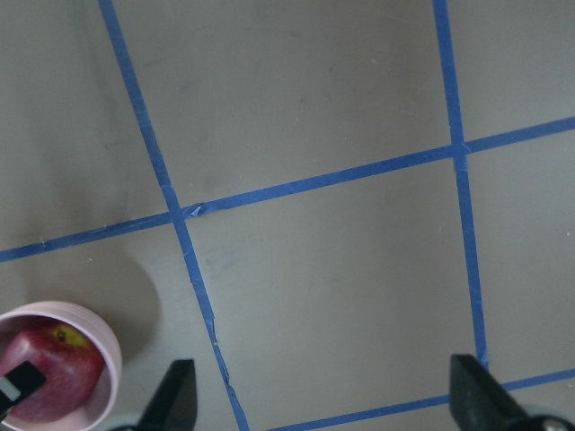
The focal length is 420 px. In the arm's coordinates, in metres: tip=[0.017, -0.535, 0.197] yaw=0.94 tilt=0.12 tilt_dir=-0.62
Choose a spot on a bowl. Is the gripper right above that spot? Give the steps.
Bowl: at (84, 417)
Going straight down, the gripper lands at: (304, 234)
Offset right in the image ≈ -0.183 m
Offset up in the image ≈ -0.139 m
Image right, in the arm's axes = (cos(yaw), sin(yaw)) = (cos(0.94), sin(0.94)) = (0.590, 0.808)
Image up, in the arm's axes = (-sin(yaw), cos(yaw)) = (-0.808, 0.590)
Move = offset right × image right + offset up × image up = -0.183 × (0.590, 0.808) + (-0.139) × (-0.808, 0.590) = (0.004, -0.230) m
New position = tip + move = (0.017, -0.535) + (0.004, -0.230) = (0.021, -0.765) m
Distance to move = √(0.004² + (-0.230)²) = 0.230 m
Lined up (within 0.02 m)? 0.230 ≥ 0.02, so no
